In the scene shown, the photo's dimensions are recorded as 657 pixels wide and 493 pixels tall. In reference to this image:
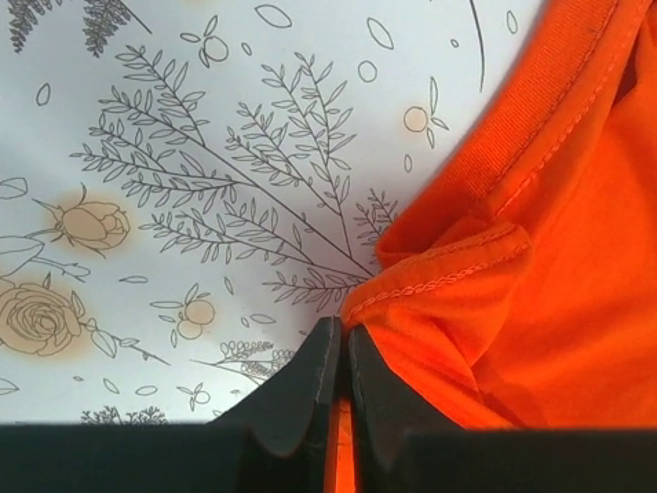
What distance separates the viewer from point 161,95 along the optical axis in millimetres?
158

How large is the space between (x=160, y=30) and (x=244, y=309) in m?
0.092

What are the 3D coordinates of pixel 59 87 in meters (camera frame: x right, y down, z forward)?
(-0.074, -0.044, 0.152)

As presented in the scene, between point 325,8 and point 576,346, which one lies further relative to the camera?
point 576,346

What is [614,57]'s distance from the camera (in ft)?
0.550

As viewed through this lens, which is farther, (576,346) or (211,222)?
(576,346)

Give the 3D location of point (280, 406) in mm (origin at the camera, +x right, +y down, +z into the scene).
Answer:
(-8, 25, 85)

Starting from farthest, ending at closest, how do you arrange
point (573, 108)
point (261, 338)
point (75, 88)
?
1. point (261, 338)
2. point (573, 108)
3. point (75, 88)

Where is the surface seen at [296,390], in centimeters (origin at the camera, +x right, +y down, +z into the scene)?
(-0.5, 2.5, 9.3)

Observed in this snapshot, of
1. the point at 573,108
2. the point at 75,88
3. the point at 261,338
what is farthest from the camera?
the point at 261,338

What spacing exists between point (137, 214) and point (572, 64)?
0.475ft

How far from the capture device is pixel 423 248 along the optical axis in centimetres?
18.9

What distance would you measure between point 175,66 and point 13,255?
0.251 ft

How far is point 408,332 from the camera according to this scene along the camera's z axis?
177 millimetres

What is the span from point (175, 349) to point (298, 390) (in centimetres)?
11.0

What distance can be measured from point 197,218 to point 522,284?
118mm

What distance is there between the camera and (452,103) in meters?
0.176

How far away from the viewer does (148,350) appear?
0.189 m

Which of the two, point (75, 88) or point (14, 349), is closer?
point (75, 88)

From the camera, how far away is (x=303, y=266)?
0.618 ft

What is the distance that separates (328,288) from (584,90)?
0.351 ft

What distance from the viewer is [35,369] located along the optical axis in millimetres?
183

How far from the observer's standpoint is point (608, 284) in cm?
20.7
